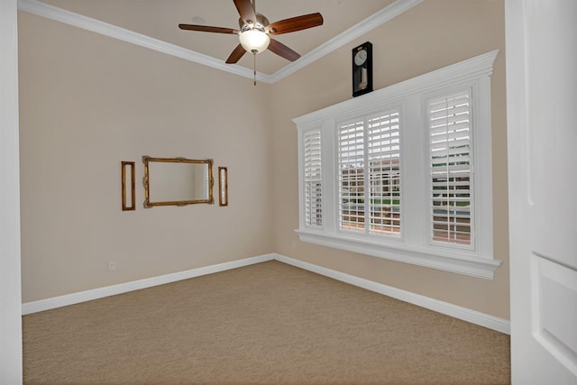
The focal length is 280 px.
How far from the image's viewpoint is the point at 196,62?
14.1 feet

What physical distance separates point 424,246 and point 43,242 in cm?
421

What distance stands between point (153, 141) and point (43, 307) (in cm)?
233

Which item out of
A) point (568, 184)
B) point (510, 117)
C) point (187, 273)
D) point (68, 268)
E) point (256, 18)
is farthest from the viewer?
point (187, 273)

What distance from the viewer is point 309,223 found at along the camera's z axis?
4.43m

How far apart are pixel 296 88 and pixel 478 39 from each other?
2.66m

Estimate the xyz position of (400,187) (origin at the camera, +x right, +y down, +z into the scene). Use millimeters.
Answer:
(1268, -51, 3135)

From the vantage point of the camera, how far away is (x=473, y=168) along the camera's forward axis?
8.39ft

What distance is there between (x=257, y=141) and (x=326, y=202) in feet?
5.97

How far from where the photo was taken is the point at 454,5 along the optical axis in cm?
273

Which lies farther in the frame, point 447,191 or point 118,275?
point 118,275

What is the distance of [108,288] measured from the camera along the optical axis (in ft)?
11.6

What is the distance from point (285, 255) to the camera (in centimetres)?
498

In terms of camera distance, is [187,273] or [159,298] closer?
[159,298]

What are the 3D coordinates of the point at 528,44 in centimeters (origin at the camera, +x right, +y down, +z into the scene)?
(60, -37, 69)

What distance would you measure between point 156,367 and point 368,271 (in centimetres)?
254

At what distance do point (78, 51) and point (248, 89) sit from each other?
2.39 metres

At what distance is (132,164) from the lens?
3.71 m

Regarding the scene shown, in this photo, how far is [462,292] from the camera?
273cm

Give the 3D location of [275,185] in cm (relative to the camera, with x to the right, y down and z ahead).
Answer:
(-25, -14, 522)

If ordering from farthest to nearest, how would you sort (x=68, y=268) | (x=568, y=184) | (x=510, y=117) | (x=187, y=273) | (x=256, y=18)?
(x=187, y=273)
(x=68, y=268)
(x=256, y=18)
(x=510, y=117)
(x=568, y=184)

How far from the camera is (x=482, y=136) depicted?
2510mm

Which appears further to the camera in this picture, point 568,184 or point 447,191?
point 447,191
